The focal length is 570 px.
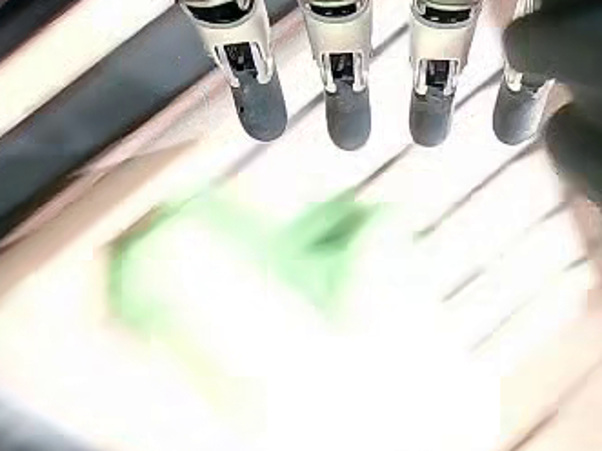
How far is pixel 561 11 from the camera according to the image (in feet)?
0.191

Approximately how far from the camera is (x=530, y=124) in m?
0.153

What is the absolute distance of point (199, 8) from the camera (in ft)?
0.407

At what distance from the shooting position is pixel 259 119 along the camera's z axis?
16.3cm

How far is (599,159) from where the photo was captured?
6.2 cm

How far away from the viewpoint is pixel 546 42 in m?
0.062
